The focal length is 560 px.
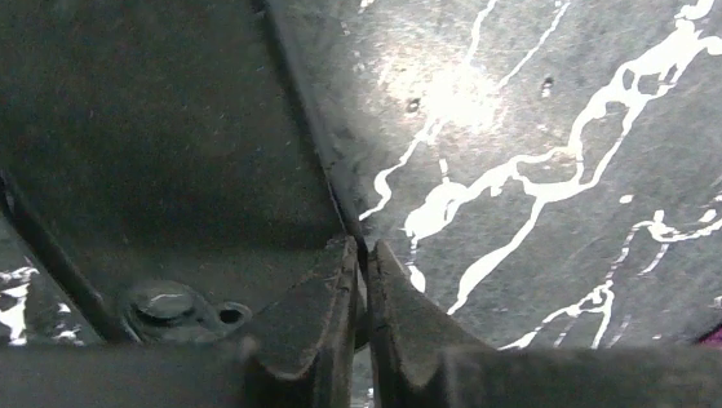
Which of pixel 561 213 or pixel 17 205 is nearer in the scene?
pixel 17 205

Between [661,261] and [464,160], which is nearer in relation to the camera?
[464,160]

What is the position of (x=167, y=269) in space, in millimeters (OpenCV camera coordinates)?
(-53, 18, 153)

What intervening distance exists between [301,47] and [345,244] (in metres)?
0.05

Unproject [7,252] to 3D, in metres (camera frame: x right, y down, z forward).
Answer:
(-0.092, 0.013, 0.145)

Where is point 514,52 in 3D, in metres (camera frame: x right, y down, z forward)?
(0.037, -0.037, 0.132)

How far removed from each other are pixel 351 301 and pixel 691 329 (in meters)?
0.15

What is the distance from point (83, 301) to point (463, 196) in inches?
4.27

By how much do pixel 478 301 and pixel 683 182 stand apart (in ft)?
0.23

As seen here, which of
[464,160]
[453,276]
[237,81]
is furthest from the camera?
[453,276]

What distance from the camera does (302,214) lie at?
15.0 cm

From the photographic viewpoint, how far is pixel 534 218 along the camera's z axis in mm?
163

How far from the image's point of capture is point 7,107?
122mm

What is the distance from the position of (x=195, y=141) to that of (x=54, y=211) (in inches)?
1.60

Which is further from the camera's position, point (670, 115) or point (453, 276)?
point (453, 276)

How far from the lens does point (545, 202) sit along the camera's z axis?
0.16 m

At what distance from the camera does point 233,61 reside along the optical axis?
12.3 cm

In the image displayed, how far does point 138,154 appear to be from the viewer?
0.434 ft

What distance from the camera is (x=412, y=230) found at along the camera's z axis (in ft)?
0.52

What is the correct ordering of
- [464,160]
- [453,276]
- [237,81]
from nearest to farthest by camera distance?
1. [237,81]
2. [464,160]
3. [453,276]

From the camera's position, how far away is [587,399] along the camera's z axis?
0.03 meters

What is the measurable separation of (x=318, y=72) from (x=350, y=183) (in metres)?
0.03

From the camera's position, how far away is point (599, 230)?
16.9cm
